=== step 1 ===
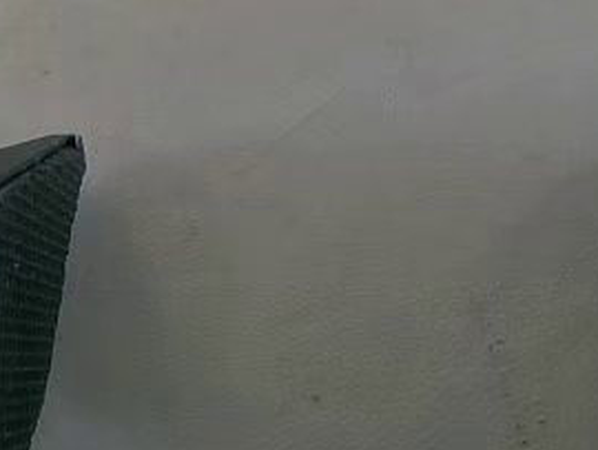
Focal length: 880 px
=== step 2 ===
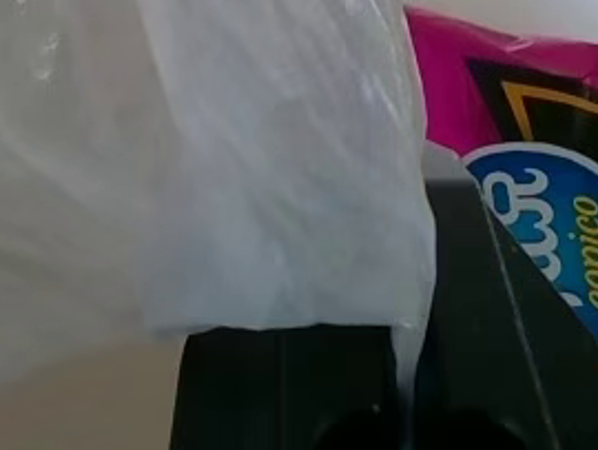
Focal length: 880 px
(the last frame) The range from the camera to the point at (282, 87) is 7 centimeters.
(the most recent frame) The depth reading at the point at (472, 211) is 7 centimeters.
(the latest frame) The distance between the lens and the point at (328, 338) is 7 centimeters.
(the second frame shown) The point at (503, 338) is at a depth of 6 centimeters.
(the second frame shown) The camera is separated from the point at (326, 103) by 7 centimeters.
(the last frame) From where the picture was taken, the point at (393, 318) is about 7 centimeters away.
